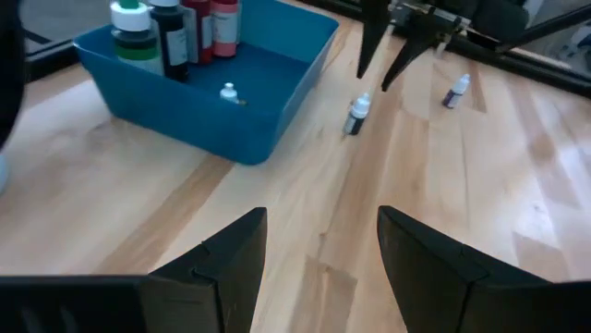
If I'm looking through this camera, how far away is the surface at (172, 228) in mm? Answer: 221 mm
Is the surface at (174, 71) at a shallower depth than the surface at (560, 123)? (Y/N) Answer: Y
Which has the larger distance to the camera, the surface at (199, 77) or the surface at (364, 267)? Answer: the surface at (199, 77)
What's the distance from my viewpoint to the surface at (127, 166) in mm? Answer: 251 mm
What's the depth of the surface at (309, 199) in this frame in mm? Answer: 266 mm
